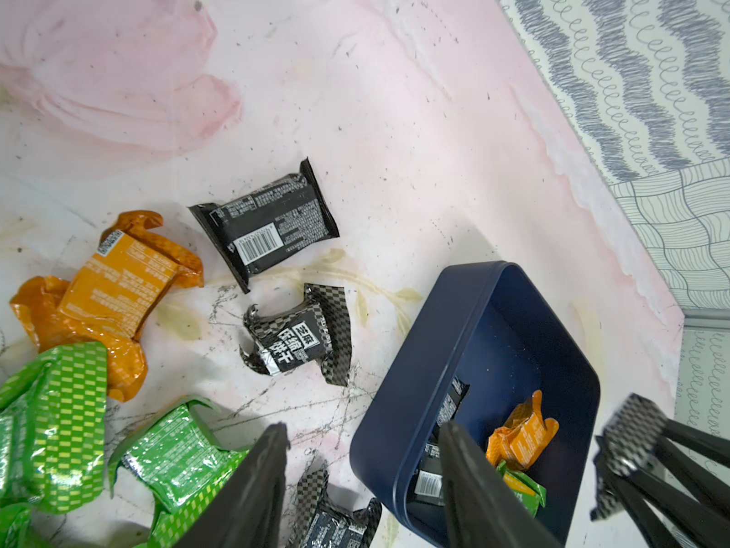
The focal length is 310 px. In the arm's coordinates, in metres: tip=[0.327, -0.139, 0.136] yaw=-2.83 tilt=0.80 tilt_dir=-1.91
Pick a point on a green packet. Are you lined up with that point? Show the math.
Green packet: at (15, 448)
Where the gripper would land if lowered straight down: (264, 375)
Gap right in the picture ~ -0.105 m
Gap up in the picture ~ -0.016 m
Picture right, in the arm's axes = (cos(yaw), sin(yaw)) = (cos(-2.83), sin(-2.83)) = (-0.952, -0.307)
Picture up, in the arm's axes = (-sin(yaw), cos(yaw)) = (0.307, -0.952)
Move = gap right * picture right + gap up * picture up = -0.105 * (-0.952, -0.307) + (-0.016) * (0.307, -0.952) = (0.095, 0.047) m
Goal = tip + move = (0.327, -0.139) + (0.095, 0.047) = (0.422, -0.092) m
Length of the move = sqrt(0.095**2 + 0.047**2) = 0.106 m
Lined up (within 0.02 m)? 0.106 >= 0.02, so no
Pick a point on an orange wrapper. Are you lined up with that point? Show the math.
Orange wrapper: at (101, 307)
Where the gripper would land if lowered straight down: (264, 375)
Gap right in the picture ~ -0.081 m
Gap up in the picture ~ 0.040 m
Picture right, in the arm's axes = (cos(yaw), sin(yaw)) = (cos(-2.83), sin(-2.83)) = (-0.952, -0.307)
Picture up, in the arm's axes = (-sin(yaw), cos(yaw)) = (0.307, -0.952)
Move = gap right * picture right + gap up * picture up = -0.081 * (-0.952, -0.307) + 0.040 * (0.307, -0.952) = (0.089, -0.013) m
Goal = tip + move = (0.327, -0.139) + (0.089, -0.013) = (0.416, -0.152) m
Length of the move = sqrt(0.089**2 + (-0.013)**2) = 0.090 m
Lined up (within 0.02 m)? 0.090 >= 0.02, so no
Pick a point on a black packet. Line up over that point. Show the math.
Black packet: at (262, 227)
Where the gripper would land if lowered straight down: (264, 375)
Gap right in the picture ~ -0.009 m
Gap up in the picture ~ 0.085 m
Picture right, in the arm's axes = (cos(yaw), sin(yaw)) = (cos(-2.83), sin(-2.83)) = (-0.952, -0.307)
Picture up, in the arm's axes = (-sin(yaw), cos(yaw)) = (0.307, -0.952)
Move = gap right * picture right + gap up * picture up = -0.009 * (-0.952, -0.307) + 0.085 * (0.307, -0.952) = (0.035, -0.078) m
Goal = tip + move = (0.327, -0.139) + (0.035, -0.078) = (0.362, -0.217) m
Length of the move = sqrt(0.035**2 + (-0.078)**2) = 0.085 m
Lined up to begin with (within 0.02 m)? 0.085 >= 0.02, so no
